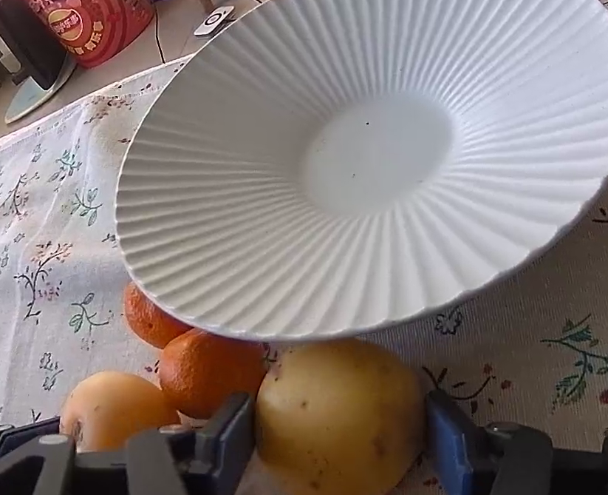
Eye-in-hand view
Which of point x=309, y=493 or point x=325, y=193 is the shorter distance from the camera?
Answer: point x=309, y=493
Point x=451, y=104 vs point x=484, y=485, which is nearer the lens?
Answer: point x=484, y=485
Find the depth of point x=33, y=163. [mm]
Answer: 390
So is point x=131, y=365 further from the camera than 400 mm, would you say? (Y/N)
Answer: N
